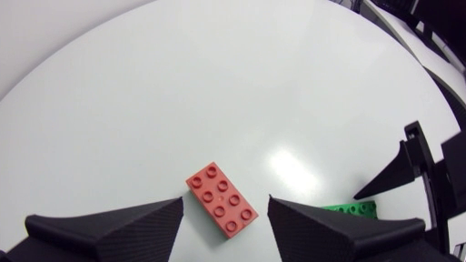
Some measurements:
Please tell me how long the red brick at (222,199) is.
Around 63 mm long.
Any idea how wide the red brick at (222,199) is?
Close to 32 mm.
From this vantage point, how far off is the red brick at (222,199)?
It's about 172 mm away.
